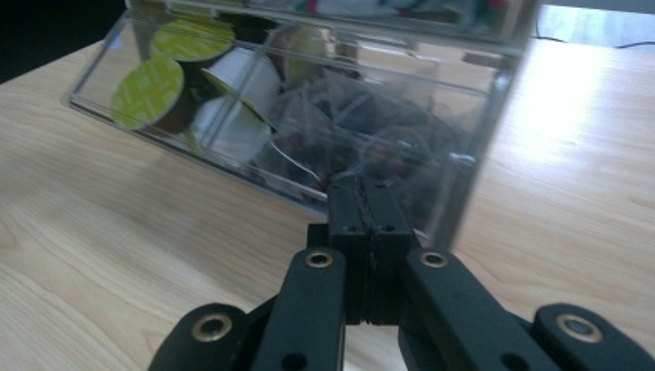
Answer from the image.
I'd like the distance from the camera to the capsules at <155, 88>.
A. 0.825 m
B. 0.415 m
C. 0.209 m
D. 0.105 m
C
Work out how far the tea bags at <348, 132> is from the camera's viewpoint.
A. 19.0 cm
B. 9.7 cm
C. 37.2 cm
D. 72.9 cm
A
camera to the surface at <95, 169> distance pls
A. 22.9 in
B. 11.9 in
B
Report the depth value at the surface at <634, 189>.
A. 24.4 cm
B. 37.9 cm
A
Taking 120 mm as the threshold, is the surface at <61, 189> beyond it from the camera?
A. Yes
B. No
A
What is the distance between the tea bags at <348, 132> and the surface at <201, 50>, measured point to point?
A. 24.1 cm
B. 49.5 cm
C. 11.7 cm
C
